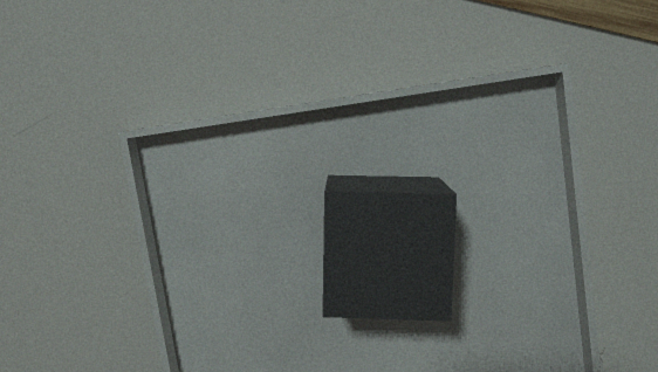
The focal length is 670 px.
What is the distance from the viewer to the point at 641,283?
0.246 metres

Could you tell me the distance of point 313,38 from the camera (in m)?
0.236

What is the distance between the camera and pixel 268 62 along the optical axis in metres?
0.238

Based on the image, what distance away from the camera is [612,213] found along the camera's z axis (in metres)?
0.242

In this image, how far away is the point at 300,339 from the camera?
0.249 meters

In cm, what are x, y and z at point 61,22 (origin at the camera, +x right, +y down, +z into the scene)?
(-9.6, -5.9, 23.7)

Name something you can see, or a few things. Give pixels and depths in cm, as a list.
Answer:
- cube (389,248): 20.3 cm

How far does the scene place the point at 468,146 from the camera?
0.778 feet

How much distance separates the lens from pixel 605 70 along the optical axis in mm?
235

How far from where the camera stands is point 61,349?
0.255m

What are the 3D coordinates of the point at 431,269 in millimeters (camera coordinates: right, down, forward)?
(31, 25, 204)
